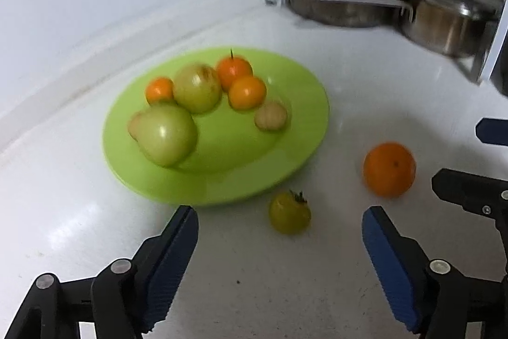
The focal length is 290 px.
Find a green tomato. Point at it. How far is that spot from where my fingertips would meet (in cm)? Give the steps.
Where the fingertips would meet: pixel (279, 209), depth ≈ 13.1 cm
Green tomato: pixel (289, 211), depth ≈ 18.2 cm
Ahead = object depth − fingertip depth = 18.2 − 13.1 = 5.1 cm
Right of the fingertips ≈ 0.6 cm
Down from the fingertips ≈ 1.5 cm
Distance = √(ahead² + right² + down²) = √(5.1² + 0.6² + 1.5²) = 5.3 cm
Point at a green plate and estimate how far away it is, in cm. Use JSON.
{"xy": [237, 160], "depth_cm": 23.4}
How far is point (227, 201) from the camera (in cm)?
19.3
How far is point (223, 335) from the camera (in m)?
0.142
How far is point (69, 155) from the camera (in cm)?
24.3
